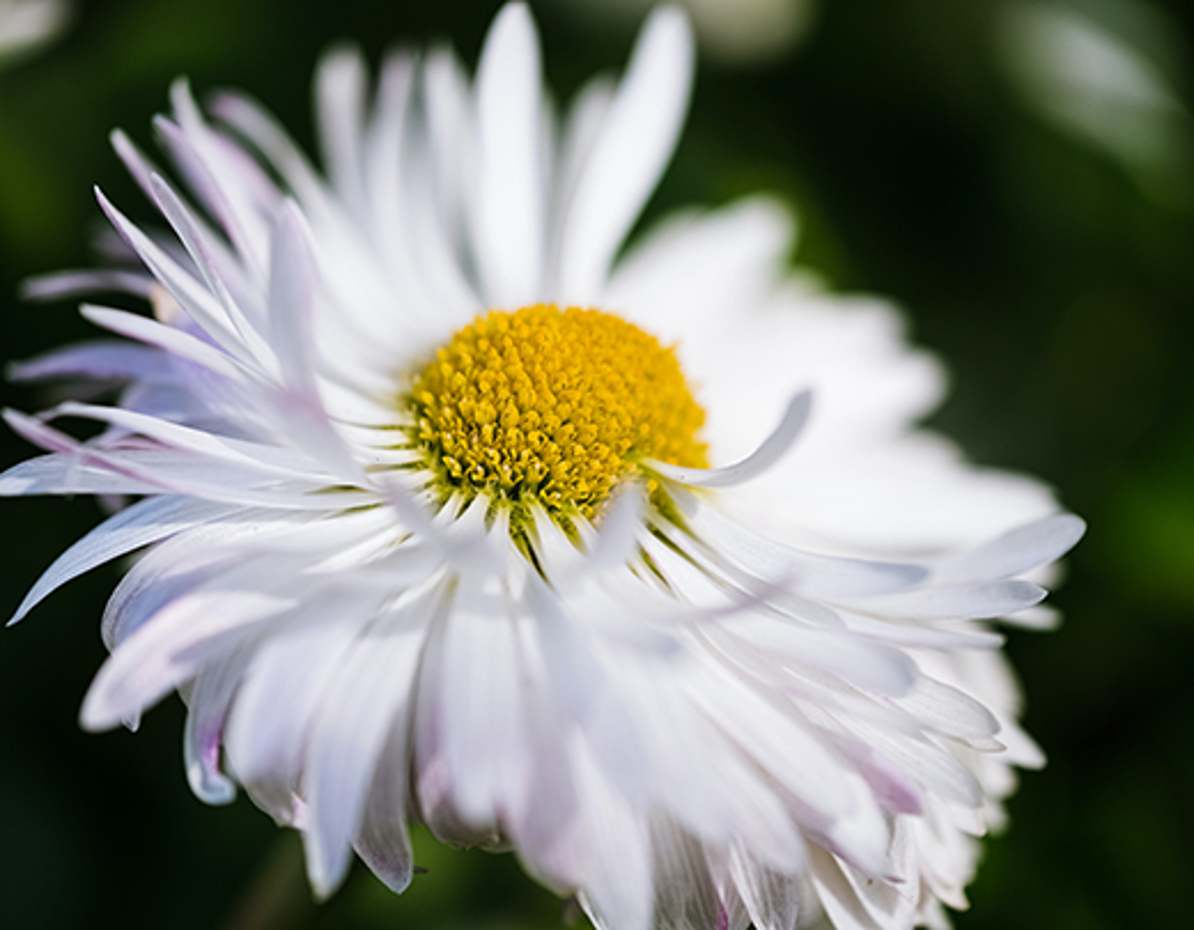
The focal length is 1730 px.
How far is the spot at pixel x=304, y=125 from where the picture was taken?
around 0.083 m
Please tell me the depth of the flower disc florets as seen from the camera.
around 0.058 m
Let me check the distance from the narrow white petal at x=627, y=155 to the flower disc florets at x=552, y=407.
around 0.017 m
I want to know how far the spot at pixel x=692, y=343 is from the camera.
around 0.072 m
Quick one: depth of the narrow white petal at x=627, y=155?
around 0.071 m
Give the depth of the spot at pixel x=836, y=428 relative to the camera.
around 0.070 m
How far from the camera would you say the spot at pixel x=846, y=152 is?
around 0.088 m
Estimate the true distance between the spot at pixel x=692, y=343 and the spot at pixel x=846, y=152.
around 0.021 m
